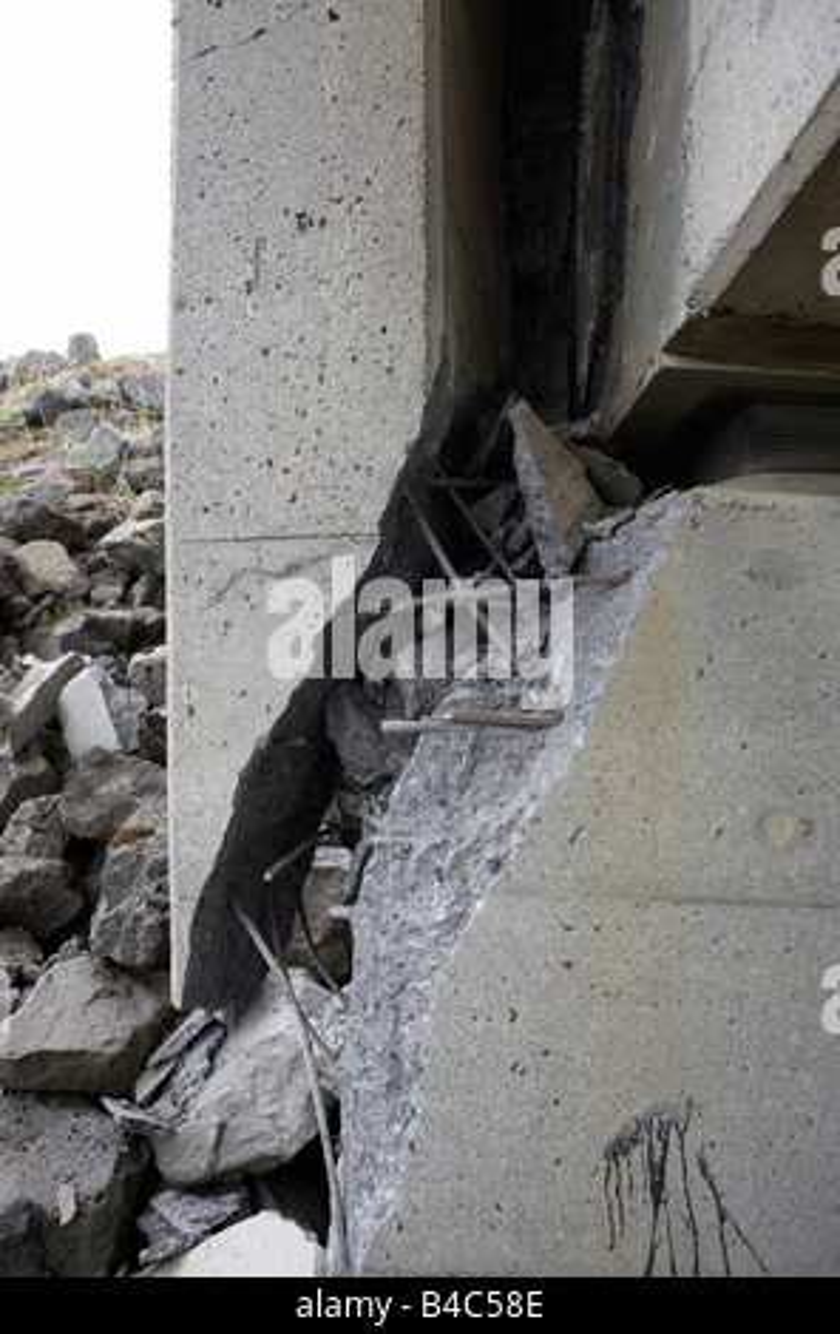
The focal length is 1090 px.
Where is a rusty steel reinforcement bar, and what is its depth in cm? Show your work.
Pixel: (475, 722)
Edges: (384, 725), (563, 719)
Size in the image = sqrt((563 - 384)^2 + (725 - 719)^2) = 179 px
Actual size: about 30.4 cm
Distance from the camera = focal length * actual size / size in the image = 1090 * 30.4 / 179 = 185.1 cm
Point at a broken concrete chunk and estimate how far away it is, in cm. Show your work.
Pixel: (253, 1094)
Edges: (197, 1184), (316, 986)
Size in the image = sqrt((316 - 197)^2 + (1184 - 986)^2) = 231 px
Actual size: about 52.4 cm
Distance from the camera = focal length * actual size / size in the image = 1090 * 52.4 / 231 = 247.3 cm
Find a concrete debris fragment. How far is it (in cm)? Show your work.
Pixel: (551, 492)
Edges: (526, 404), (571, 566)
Size in the image = sqrt((571 - 526)^2 + (566 - 404)^2) = 168 px
Actual size: about 31.7 cm
Distance from the camera = focal length * actual size / size in the image = 1090 * 31.7 / 168 = 205.7 cm
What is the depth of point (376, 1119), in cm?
182.7
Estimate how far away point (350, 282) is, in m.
2.016
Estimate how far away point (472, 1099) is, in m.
1.706
